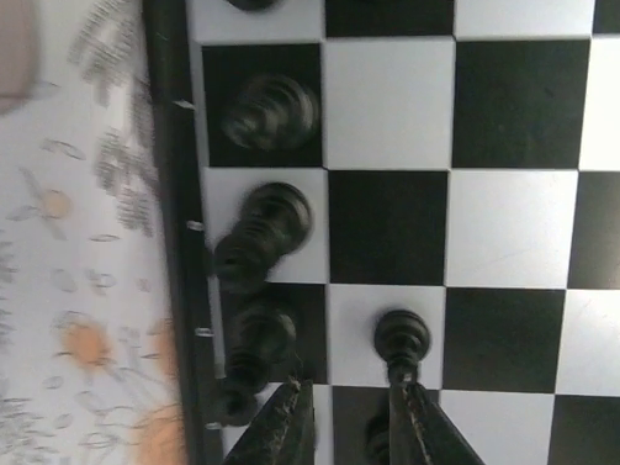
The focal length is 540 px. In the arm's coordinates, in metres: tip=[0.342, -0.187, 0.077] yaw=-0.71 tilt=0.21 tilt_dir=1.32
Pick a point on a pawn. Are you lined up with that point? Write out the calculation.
Pawn: pixel (403, 336)
Spot straight below the gripper: (368, 297)
Gap right in the image ≈ 0.009 m
Gap up in the image ≈ -0.009 m
Image right, in the arm's axes = (cos(yaw), sin(yaw)) = (cos(-0.71), sin(-0.71)) = (0.758, -0.652)
Image up, in the arm's axes = (-sin(yaw), cos(yaw)) = (0.652, 0.758)
Move = gap right × image right + gap up × image up = 0.009 × (0.758, -0.652) + (-0.009) × (0.652, 0.758) = (0.001, -0.013) m
Target = tip + move = (0.342, -0.187) + (0.001, -0.013) = (0.343, -0.200) m
Length of the move = √(0.001² + (-0.013)²) = 0.013 m
Lined up (within 0.02 m)? 0.013 < 0.02, so yes
